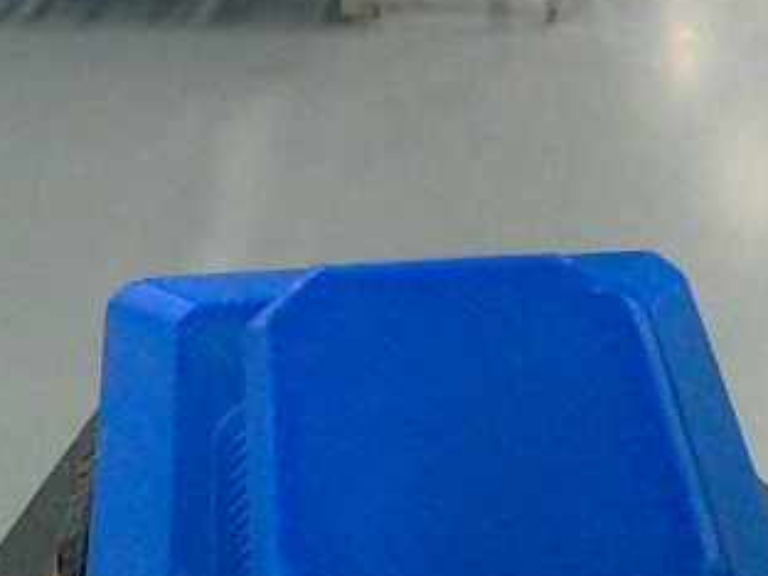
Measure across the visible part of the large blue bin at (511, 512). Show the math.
Actual span ~ 4.7 cm
Endpoints: (94, 512), (766, 512)
Apparent span = 766 - 94 = 672 px
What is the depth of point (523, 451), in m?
0.07
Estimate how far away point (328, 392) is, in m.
0.07
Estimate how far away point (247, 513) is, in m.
0.06
